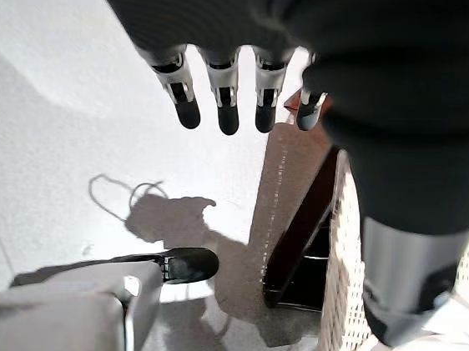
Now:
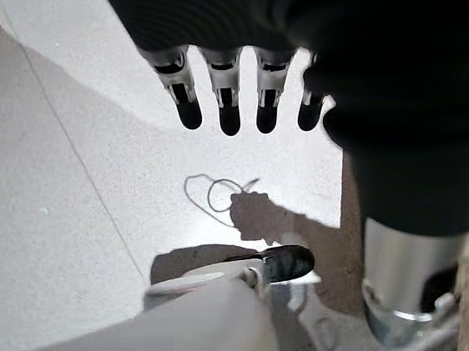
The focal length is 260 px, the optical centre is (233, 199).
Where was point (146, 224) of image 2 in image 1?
[30, 209]
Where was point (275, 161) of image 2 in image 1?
[195, 163]
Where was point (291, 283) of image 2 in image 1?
[191, 286]
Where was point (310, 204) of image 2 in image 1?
[223, 212]
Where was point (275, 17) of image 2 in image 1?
on the gripper
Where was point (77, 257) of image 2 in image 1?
out of view
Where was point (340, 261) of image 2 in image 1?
[243, 269]
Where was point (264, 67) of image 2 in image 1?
on the gripper
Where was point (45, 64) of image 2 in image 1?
out of view
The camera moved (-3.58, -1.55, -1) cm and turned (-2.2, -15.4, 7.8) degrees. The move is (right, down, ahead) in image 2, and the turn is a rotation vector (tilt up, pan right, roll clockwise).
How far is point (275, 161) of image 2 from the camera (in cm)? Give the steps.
Same point in image 1: (195, 163)
Lens distortion: small
With the camera's turn undone = (195, 163) rotated by (2.2, 15.4, -7.8) degrees = (260, 154)
Shift in x = 260 - 275 = -15 px
Pixels from centre = 260 - 233 = 27 px
Depth = (focal length * move right - pixels from centre * move ahead) / shift = (260 * (-3.58) - 27 * (-1)) / (-15) = (-930.8 - (-27)) / (-15) = -903.8 / (-15) = 60.3 cm
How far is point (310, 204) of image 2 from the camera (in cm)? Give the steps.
Same point in image 1: (223, 212)
Lens distortion: small
With the camera's turn undone = (223, 212) rotated by (2.2, 15.4, -7.8) degrees = (295, 199)
Shift in x = 295 - 310 = -15 px
Pixels from centre = 295 - 233 = 62 px
Depth = (focal length * move right - pixels from centre * move ahead) / shift = (260 * (-3.58) - 62 * (-1)) / (-15) = (-930.8 - (-62)) / (-15) = -868.8 / (-15) = 57.9 cm
